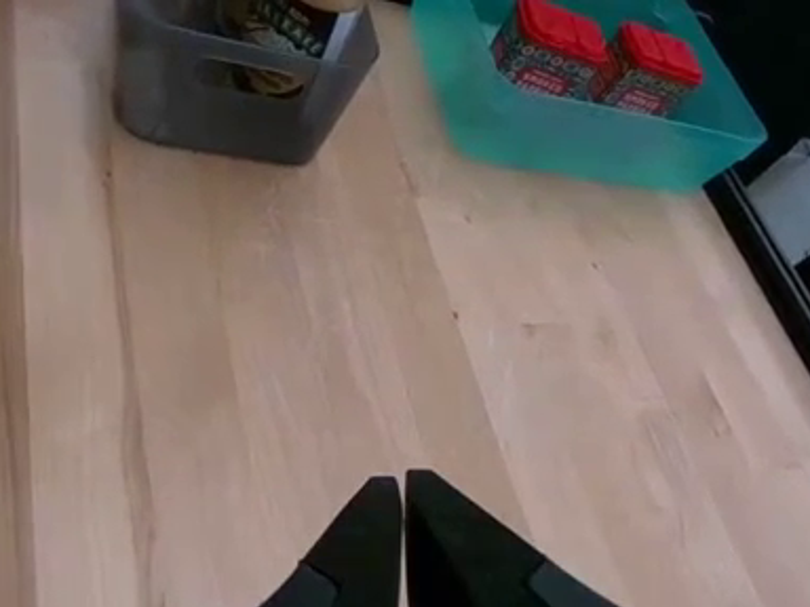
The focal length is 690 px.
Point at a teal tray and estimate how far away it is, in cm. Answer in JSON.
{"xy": [522, 129], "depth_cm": 47.0}
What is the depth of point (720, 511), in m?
0.412
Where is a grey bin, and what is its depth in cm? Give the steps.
Location: (184, 108)
Edges: (116, 74), (354, 89)
Size in pixels = √((354 − 116)² + (89 − 74)²) = 238 px
Physical size ≈ 12.8 cm
Distance = focal length × physical size / size in pixels = 690 × 12.8 / 238 = 37.1 cm
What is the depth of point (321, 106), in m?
0.386
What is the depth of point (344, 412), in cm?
35.1
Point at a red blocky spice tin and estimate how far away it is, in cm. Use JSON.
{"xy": [652, 76], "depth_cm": 50.1}
